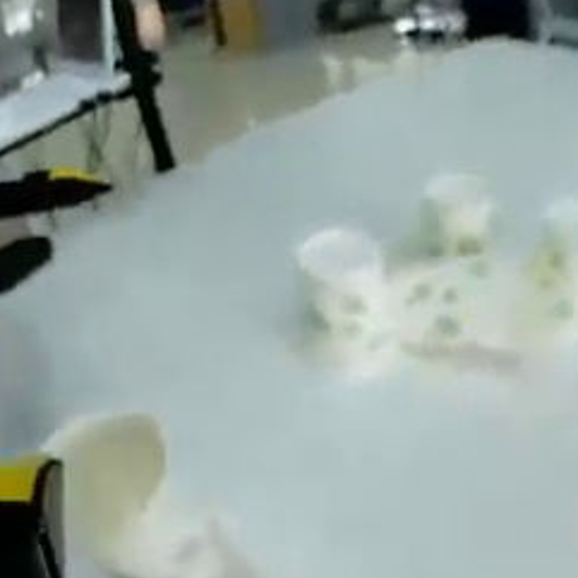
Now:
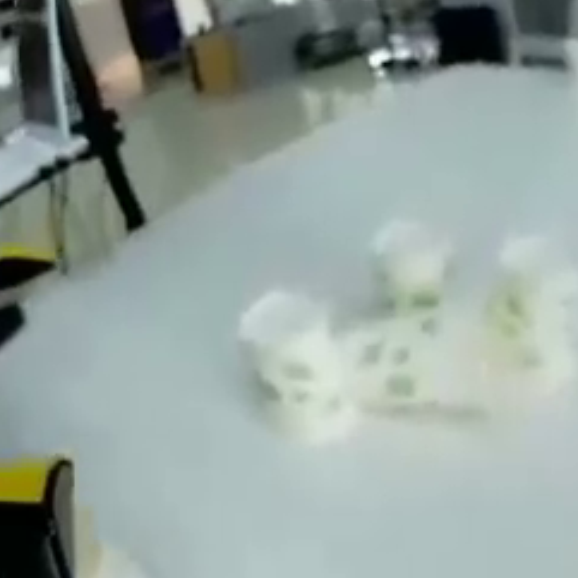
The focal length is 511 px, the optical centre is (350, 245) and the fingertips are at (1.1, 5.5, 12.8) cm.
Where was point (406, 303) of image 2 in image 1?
[452, 250]
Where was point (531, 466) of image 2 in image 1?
[562, 414]
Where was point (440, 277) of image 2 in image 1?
[486, 227]
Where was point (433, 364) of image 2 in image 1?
[478, 307]
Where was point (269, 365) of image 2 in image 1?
[325, 296]
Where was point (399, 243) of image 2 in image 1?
[450, 192]
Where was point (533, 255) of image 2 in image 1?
[576, 214]
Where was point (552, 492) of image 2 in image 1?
out of view
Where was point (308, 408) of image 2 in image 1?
[355, 343]
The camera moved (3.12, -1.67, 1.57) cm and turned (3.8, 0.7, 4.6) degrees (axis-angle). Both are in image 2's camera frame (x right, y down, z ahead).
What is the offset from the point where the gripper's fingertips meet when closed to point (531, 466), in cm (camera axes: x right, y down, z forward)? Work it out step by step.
Same point in image 1: (562, 414)
Lens distortion: too large to triangulate
Depth by eye: about 25.7 cm
Right of the camera: about 10.2 cm
Down from the camera: about 12.5 cm
From the fingertips = (right, down, depth) - fingertips = (10.2, 12.5, 25.7) - (1.1, 5.5, 12.8) = (9.1, 7.0, 12.9) cm
Would closing now pinch that exact spot? no
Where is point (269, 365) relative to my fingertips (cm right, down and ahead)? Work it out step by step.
Same point in image 1: (325, 296)
Lens distortion: small
Without the rotation = (325, 296) rotated by (-3.8, -0.7, -4.6) degrees = (324, 333)
Parallax in x = 324 - 269 = 55 px
Pixels from centre = 324 - 350 = -26 px
Depth = (focal length * move right - pixels from centre * move ahead) / parallax = (511 * 3.12 - (-26) * 1.57) / 55 = (1594.32 - (-40.82)) / 55 = 1635.14 / 55 = 29.7 cm
Right of the camera: about -4.8 cm
Down from the camera: about 7.2 cm
From the fingertips = (right, down, depth) - fingertips = (-4.8, 7.2, 29.7) - (1.1, 5.5, 12.8) = (-5.9, 1.7, 16.9) cm
Would closing now pinch that exact spot? no
